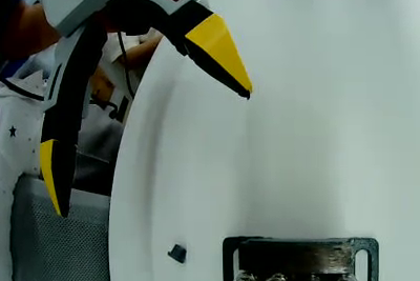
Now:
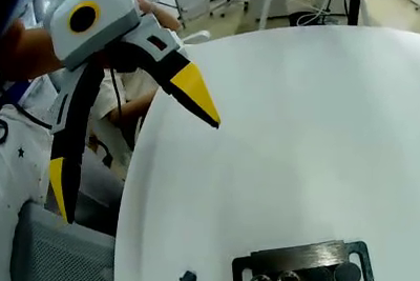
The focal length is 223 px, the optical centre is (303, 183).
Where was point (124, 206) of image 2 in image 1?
[120, 169]
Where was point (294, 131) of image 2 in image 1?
[315, 87]
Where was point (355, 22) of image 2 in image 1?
out of view
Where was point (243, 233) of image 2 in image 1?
[239, 208]
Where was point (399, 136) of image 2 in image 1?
out of view
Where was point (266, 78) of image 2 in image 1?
[289, 20]
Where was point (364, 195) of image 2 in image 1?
[388, 182]
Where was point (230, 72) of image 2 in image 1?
[248, 11]
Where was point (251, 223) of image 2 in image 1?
[249, 198]
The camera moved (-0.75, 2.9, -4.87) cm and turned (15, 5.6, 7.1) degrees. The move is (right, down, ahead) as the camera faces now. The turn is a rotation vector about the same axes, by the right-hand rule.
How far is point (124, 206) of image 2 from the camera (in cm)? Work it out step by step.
Same point in image 1: (120, 169)
Lens distortion: too large to triangulate
Estimated depth ≈ 24.2 cm
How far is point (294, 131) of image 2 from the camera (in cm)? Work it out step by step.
Same point in image 1: (315, 87)
Lens distortion: too large to triangulate
Estimated depth ≈ 29.2 cm
